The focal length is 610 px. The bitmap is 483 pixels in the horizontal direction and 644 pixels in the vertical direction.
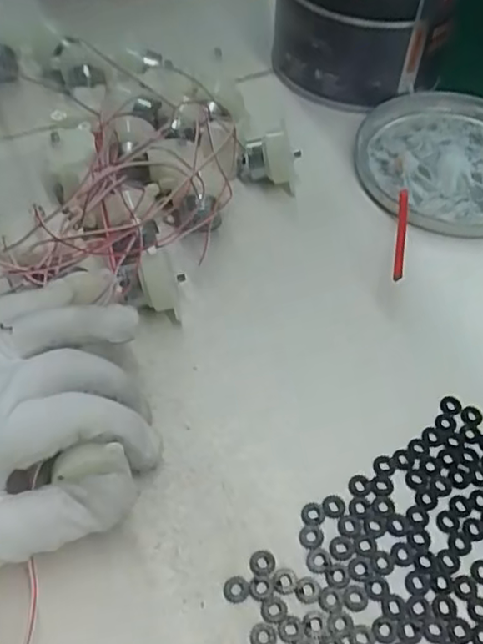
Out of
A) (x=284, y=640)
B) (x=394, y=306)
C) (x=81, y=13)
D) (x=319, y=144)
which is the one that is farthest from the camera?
(x=81, y=13)

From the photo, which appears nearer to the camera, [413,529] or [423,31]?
[413,529]

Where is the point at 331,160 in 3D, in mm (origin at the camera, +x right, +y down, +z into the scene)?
(59, -104, 406)

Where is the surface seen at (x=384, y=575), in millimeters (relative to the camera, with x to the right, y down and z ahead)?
(61, 108, 249)

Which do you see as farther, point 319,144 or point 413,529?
point 319,144

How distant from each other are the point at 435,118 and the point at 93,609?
385 mm

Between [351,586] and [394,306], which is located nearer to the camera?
[351,586]

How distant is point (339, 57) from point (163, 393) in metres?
0.260

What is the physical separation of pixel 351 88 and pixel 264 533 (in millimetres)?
318

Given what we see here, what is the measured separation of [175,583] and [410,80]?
365mm

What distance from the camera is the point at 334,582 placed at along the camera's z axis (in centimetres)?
24.7

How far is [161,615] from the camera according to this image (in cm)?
23.8

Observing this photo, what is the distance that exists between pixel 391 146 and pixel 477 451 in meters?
0.229

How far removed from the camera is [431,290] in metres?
0.348

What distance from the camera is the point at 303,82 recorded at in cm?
45.5

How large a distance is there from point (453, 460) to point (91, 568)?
17.0cm

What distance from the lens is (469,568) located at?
9.86 inches

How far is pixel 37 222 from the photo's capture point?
1.068 feet

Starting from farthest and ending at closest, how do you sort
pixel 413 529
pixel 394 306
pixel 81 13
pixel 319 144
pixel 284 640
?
pixel 81 13
pixel 319 144
pixel 394 306
pixel 413 529
pixel 284 640

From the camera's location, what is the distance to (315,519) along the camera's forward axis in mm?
264

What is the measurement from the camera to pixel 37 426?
24.1 centimetres

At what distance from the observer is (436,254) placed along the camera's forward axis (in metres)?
0.359

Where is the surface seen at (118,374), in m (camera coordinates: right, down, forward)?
(-0.054, 0.024, 0.274)
